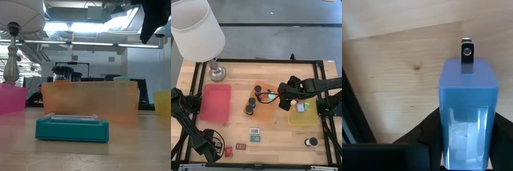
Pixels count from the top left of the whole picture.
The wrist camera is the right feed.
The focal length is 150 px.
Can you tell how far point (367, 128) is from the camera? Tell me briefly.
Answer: Point (367, 128) has a depth from the camera of 175 mm.
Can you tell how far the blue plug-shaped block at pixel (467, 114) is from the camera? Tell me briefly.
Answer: The blue plug-shaped block at pixel (467, 114) has a depth from the camera of 73 mm.
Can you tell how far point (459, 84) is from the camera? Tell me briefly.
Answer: Point (459, 84) has a depth from the camera of 72 mm.
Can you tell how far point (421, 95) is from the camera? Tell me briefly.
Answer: Point (421, 95) has a depth from the camera of 135 mm.
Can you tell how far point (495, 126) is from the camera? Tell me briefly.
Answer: Point (495, 126) has a depth from the camera of 74 mm.
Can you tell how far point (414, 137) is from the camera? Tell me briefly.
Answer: Point (414, 137) has a depth from the camera of 64 mm.
